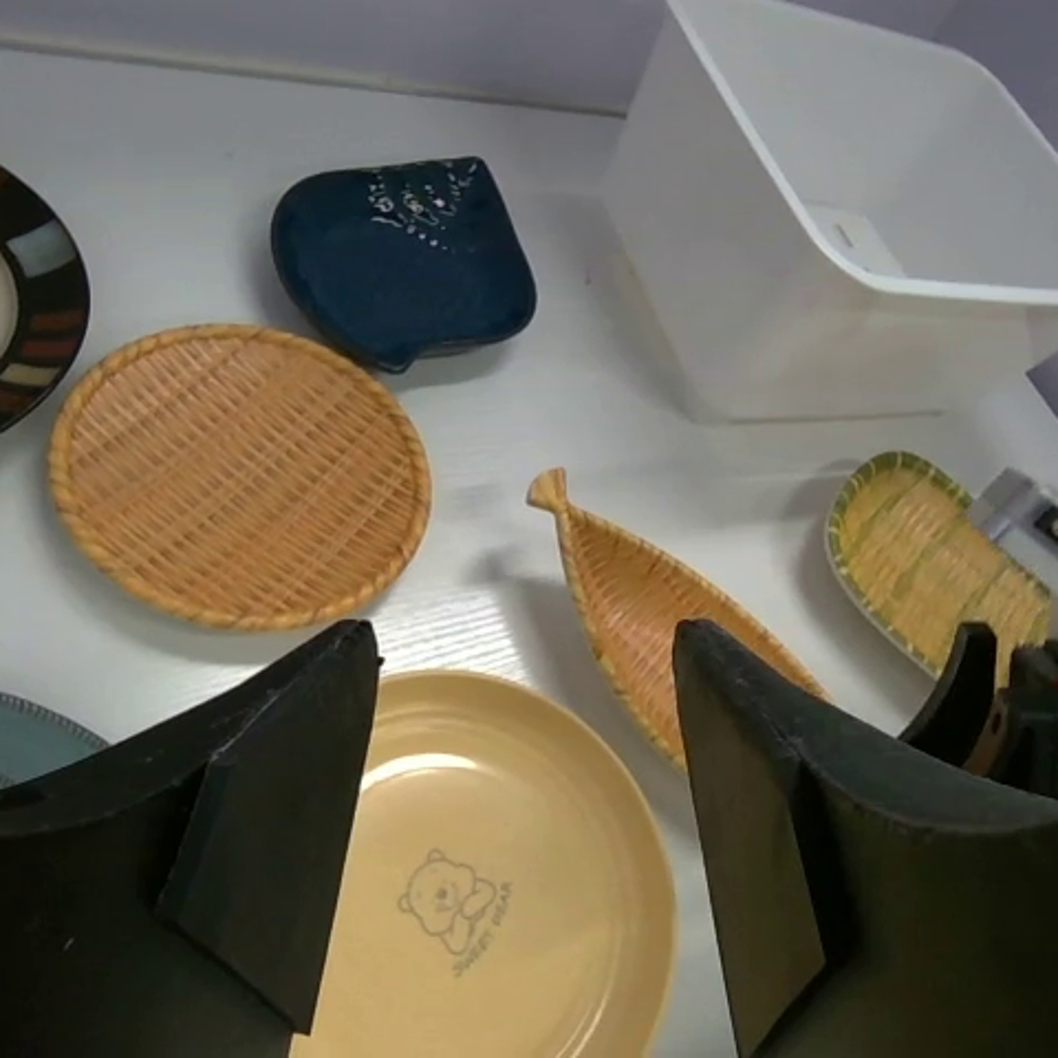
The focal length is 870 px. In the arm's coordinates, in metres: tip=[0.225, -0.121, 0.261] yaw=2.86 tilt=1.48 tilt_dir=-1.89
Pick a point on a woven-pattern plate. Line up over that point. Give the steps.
Woven-pattern plate: pixel (236, 474)
Going straight down, the gripper lands at: (302, 902)
Gap right in the picture: about -0.063 m
Gap up in the picture: about 0.192 m
Picture right, in the arm's axes = (cos(yaw), sin(yaw)) = (cos(2.86), sin(2.86)) = (-0.961, 0.278)
Picture up, in the arm's axes = (-sin(yaw), cos(yaw)) = (-0.278, -0.961)
Move = gap right * picture right + gap up * picture up = -0.063 * (-0.961, 0.278) + 0.192 * (-0.278, -0.961) = (0.007, -0.202) m
Goal = tip + move = (0.225, -0.121) + (0.007, -0.202) = (0.232, -0.323) m
Distance to move = sqrt(0.007^2 + (-0.202)^2) = 0.202 m
Lined up already (within 0.02 m)? 0.202 >= 0.02, so no
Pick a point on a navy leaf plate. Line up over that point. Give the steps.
Navy leaf plate: pixel (400, 258)
Going straight down, the gripper lands at: (302, 902)
Gap right in the picture: about -0.001 m
Gap up in the picture: about 0.368 m
Picture right, in the arm's axes = (cos(yaw), sin(yaw)) = (cos(2.86), sin(2.86)) = (-0.961, 0.278)
Picture up, in the arm's axes = (-sin(yaw), cos(yaw)) = (-0.278, -0.961)
Move = gap right * picture right + gap up * picture up = -0.001 * (-0.961, 0.278) + 0.368 * (-0.278, -0.961) = (-0.101, -0.354) m
Goal = tip + move = (0.225, -0.121) + (-0.101, -0.354) = (0.124, -0.475) m
Distance to move = sqrt((-0.101)^2 + (-0.354)^2) = 0.368 m
Lined up already (within 0.02 m)? 0.368 >= 0.02, so no
